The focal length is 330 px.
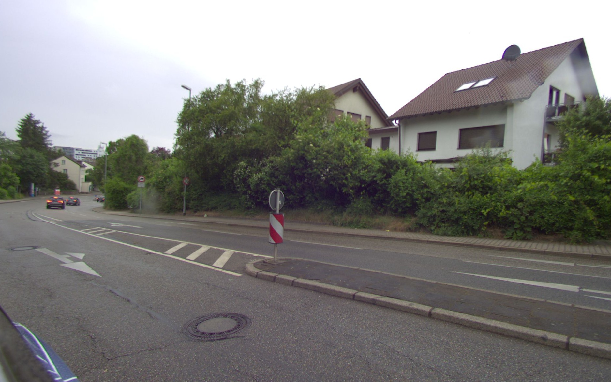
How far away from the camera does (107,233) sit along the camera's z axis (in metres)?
13.7

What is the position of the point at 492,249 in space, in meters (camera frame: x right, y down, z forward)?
(5.90, 1.78, 10.39)

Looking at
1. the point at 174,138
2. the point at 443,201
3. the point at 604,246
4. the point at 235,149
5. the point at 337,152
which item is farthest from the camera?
the point at 174,138

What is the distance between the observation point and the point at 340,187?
16.7 m

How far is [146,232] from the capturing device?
46.8ft

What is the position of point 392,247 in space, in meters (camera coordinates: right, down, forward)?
(2.76, 1.74, 10.39)

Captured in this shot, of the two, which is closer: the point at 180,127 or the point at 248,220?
the point at 248,220

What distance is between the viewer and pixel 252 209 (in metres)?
21.4

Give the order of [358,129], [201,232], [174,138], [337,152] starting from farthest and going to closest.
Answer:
[174,138] > [358,129] > [337,152] > [201,232]

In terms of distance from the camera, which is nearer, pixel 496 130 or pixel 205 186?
pixel 496 130

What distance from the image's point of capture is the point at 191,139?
2413cm

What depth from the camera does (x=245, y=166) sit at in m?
20.8

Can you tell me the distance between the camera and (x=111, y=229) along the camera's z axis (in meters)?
15.8

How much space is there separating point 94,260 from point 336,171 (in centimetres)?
1127

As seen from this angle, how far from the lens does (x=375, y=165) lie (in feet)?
55.2

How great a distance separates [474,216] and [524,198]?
1701mm

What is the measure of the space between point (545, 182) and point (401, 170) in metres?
5.42

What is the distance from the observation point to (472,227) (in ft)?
41.2

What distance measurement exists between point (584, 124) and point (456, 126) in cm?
900

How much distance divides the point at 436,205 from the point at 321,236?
4.93 metres

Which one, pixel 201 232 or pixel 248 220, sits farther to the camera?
pixel 248 220

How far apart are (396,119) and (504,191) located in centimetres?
1422

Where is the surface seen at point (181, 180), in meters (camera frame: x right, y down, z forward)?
(-10.60, -0.89, 27.65)
